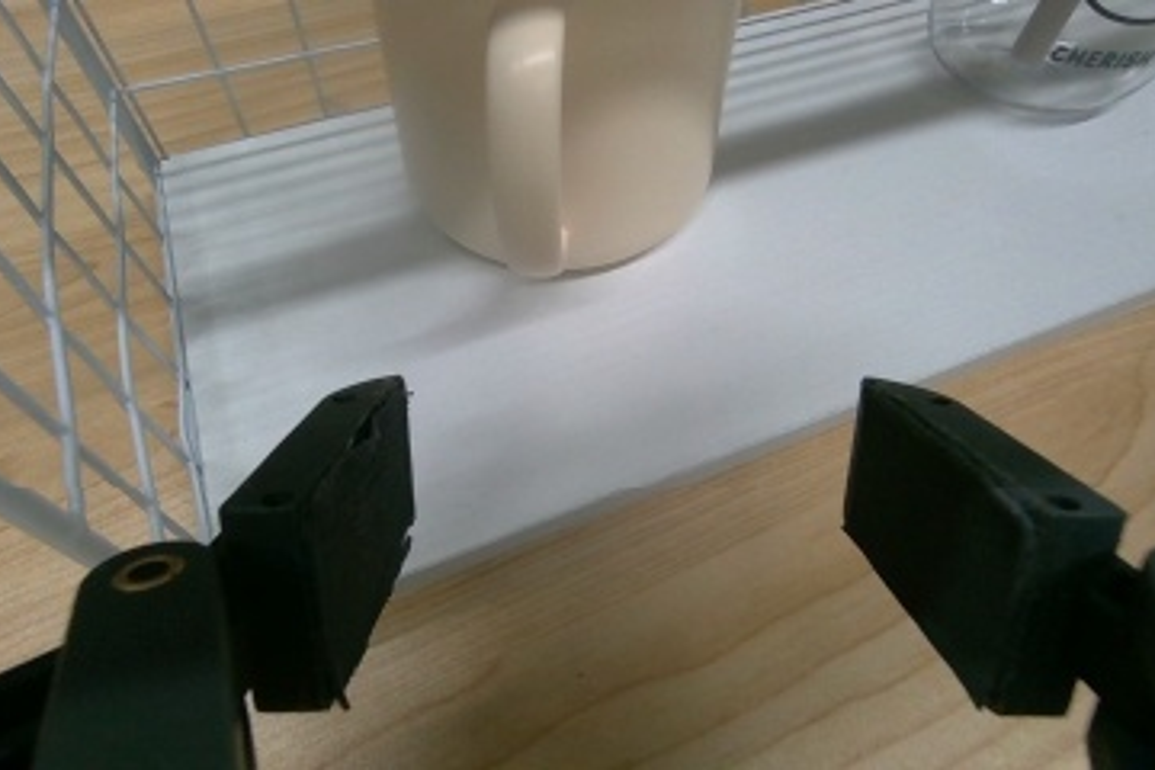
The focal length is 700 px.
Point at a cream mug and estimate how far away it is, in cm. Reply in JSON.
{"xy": [620, 104], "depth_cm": 14.3}
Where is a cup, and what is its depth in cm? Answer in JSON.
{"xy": [1053, 56], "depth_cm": 20.0}
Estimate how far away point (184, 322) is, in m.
0.177
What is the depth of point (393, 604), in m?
0.153
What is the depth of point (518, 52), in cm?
11.1
